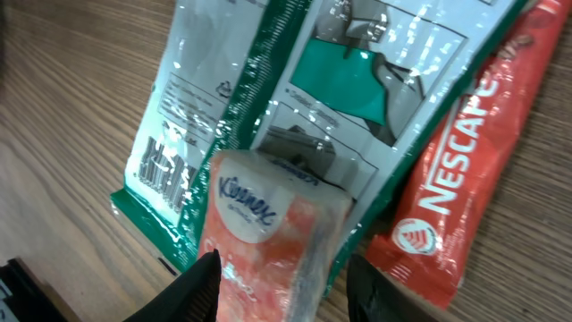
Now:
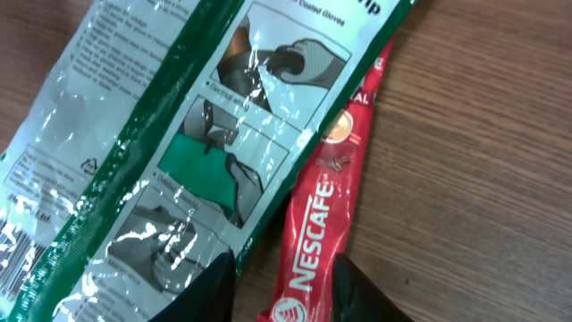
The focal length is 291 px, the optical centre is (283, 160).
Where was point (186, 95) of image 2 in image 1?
out of view
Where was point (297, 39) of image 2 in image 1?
out of view
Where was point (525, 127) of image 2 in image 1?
out of view
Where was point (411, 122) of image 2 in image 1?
out of view
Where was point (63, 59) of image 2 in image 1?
out of view
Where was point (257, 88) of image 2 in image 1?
out of view
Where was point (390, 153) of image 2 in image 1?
out of view
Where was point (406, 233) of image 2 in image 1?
out of view
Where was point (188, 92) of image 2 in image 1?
out of view
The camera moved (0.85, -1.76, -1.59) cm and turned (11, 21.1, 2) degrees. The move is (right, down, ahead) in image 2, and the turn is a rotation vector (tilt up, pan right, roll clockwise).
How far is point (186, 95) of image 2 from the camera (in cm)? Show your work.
Match in image 1: out of view, so can't triangulate
Depth ~ 13.2 cm
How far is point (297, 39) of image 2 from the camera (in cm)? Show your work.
Match in image 1: out of view, so can't triangulate
Depth ~ 12.3 cm
